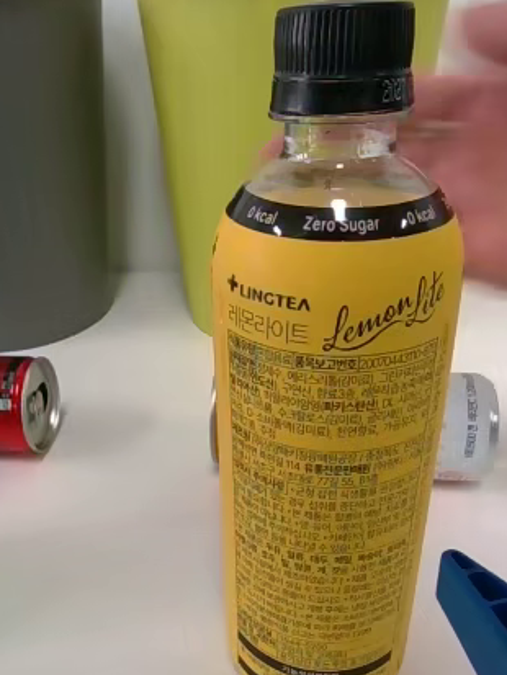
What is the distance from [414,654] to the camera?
234 mm

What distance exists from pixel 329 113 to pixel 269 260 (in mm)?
33

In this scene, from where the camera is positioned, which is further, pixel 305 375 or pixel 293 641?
pixel 293 641

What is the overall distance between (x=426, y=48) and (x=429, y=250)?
300 millimetres

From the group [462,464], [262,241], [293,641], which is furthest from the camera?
[462,464]

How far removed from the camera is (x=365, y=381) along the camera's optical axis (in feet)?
0.485

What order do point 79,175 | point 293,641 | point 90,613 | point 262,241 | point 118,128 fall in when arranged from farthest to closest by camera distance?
point 118,128 > point 79,175 > point 90,613 > point 293,641 > point 262,241

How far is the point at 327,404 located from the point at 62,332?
0.368m

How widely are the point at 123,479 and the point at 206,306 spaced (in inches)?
7.01

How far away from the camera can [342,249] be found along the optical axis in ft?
0.451

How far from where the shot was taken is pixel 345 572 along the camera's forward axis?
17.5 centimetres

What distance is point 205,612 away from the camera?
25.1 cm

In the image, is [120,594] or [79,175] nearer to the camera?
[120,594]

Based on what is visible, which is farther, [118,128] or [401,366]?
[118,128]

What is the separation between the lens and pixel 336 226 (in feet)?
0.453

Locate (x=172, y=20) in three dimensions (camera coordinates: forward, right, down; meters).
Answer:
(0.377, -0.047, -0.180)

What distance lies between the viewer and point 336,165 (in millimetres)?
145

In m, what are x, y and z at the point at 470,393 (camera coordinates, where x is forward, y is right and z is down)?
(0.302, 0.099, 0.026)

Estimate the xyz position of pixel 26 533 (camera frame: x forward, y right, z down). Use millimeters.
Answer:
(292, -108, 94)

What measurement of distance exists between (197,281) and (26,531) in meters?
0.234

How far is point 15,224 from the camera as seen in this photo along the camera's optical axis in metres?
0.426

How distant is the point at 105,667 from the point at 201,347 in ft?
0.876

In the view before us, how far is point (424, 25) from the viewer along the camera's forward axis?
0.382m
